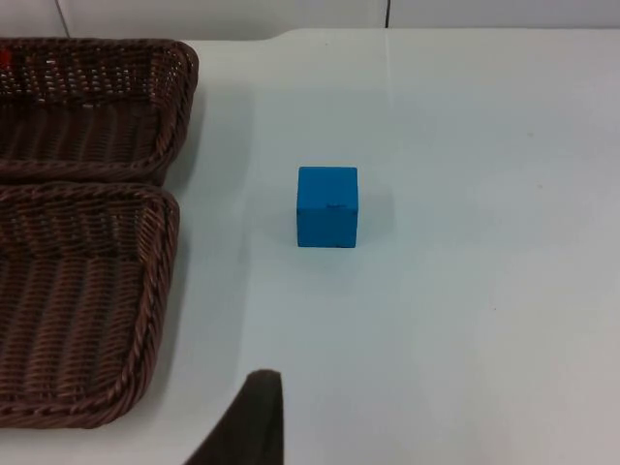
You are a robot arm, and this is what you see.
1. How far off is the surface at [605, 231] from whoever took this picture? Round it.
about 51 cm
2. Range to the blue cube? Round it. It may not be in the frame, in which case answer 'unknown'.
about 46 cm
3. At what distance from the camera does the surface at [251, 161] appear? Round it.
about 57 cm
